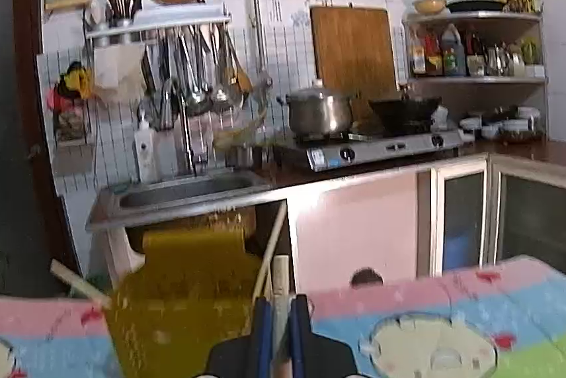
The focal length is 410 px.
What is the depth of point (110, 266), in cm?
115.0
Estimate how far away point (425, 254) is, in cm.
156.0
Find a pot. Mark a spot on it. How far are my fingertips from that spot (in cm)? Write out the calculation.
Where the fingertips would meet: at (281, 312), depth ≈ 12.9 cm
Pot: at (318, 113), depth ≈ 144.6 cm
Forward = object depth - fingertip depth = 144.6 - 12.9 = 131.7 cm
Right of the fingertips ≈ 14.5 cm
Down from the fingertips ≈ -35.0 cm
Straight-line distance = √(forward² + right² + down²) = √(131.7² + 14.5² + (-35.0)²) = 137.0 cm
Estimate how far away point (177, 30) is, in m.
1.527
